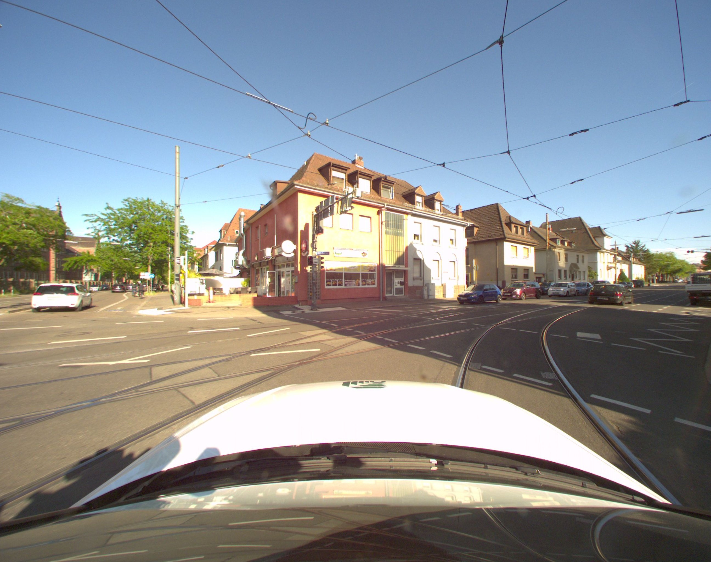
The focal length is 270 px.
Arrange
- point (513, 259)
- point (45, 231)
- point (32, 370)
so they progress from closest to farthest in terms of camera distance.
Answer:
point (32, 370)
point (513, 259)
point (45, 231)

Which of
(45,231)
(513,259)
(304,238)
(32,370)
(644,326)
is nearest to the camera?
(32,370)

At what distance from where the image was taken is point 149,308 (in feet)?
60.3

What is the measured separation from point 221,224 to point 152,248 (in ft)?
47.5

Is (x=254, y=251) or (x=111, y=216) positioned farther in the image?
(x=111, y=216)

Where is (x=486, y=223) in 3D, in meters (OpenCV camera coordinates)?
(17.35, -7.60, 36.71)

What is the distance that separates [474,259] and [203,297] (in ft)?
105

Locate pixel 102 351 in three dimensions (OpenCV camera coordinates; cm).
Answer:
(-595, 163, 613)

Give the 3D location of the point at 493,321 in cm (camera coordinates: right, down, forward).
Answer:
(498, 156, 997)

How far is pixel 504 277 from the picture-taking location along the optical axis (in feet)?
108

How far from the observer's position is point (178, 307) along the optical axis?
17.6 meters

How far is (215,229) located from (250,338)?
4015 cm

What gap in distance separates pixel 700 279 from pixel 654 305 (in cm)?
674

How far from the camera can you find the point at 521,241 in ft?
116

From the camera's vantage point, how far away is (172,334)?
8267 millimetres

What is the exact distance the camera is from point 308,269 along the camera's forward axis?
17.4 metres

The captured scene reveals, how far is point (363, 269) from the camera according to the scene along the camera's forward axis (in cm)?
2004

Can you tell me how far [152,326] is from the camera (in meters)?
10.1

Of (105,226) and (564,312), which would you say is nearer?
(564,312)

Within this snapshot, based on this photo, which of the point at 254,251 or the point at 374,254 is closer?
the point at 374,254

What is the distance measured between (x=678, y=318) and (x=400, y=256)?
15.4 metres

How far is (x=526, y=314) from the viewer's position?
40.3ft

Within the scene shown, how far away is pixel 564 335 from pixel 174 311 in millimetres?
18563
